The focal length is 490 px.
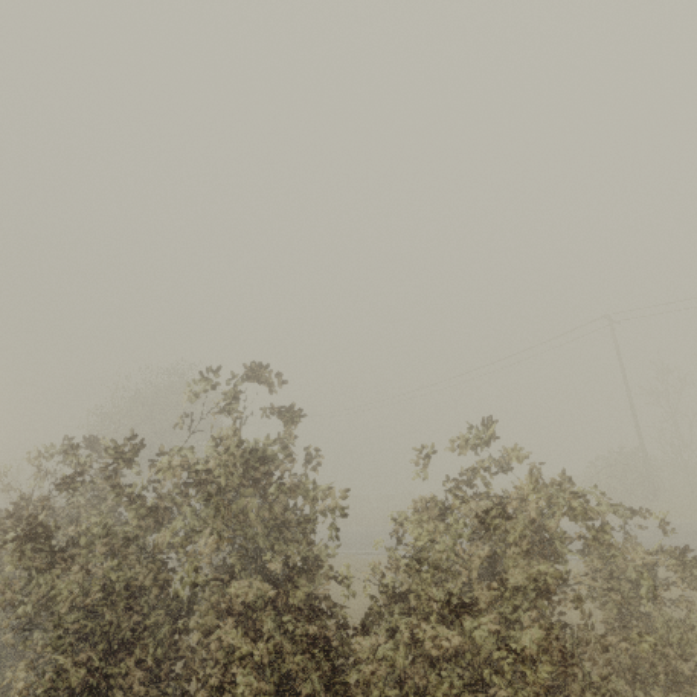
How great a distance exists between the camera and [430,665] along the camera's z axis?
6862 millimetres

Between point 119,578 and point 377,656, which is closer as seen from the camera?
point 377,656

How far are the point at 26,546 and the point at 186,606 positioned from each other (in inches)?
119

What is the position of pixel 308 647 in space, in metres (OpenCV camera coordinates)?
(-0.59, 4.26, 6.51)

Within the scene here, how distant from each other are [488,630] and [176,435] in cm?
2747

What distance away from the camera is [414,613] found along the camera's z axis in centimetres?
673

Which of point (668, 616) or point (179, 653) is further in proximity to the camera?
point (668, 616)

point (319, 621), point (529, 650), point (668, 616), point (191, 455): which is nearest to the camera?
point (529, 650)

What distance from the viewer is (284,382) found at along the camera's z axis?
30.4 ft

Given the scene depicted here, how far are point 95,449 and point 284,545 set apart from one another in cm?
639

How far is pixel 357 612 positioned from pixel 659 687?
1111cm

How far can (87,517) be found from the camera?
28.4 feet

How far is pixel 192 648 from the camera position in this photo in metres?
7.69

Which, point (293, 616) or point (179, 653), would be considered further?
point (179, 653)

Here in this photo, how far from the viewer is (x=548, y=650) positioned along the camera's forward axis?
6.18 meters

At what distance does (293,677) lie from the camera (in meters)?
6.45

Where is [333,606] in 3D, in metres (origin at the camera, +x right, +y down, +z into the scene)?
(-0.29, 4.42, 7.90)

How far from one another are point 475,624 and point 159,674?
5689 mm

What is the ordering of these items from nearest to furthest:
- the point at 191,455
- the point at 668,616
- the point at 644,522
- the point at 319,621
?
1. the point at 319,621
2. the point at 191,455
3. the point at 668,616
4. the point at 644,522

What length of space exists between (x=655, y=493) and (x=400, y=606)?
29.8 meters

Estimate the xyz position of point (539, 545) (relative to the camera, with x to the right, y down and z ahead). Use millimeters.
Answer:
(2923, 3145, 7673)

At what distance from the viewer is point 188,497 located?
8.04 metres

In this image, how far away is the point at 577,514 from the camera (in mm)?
7481
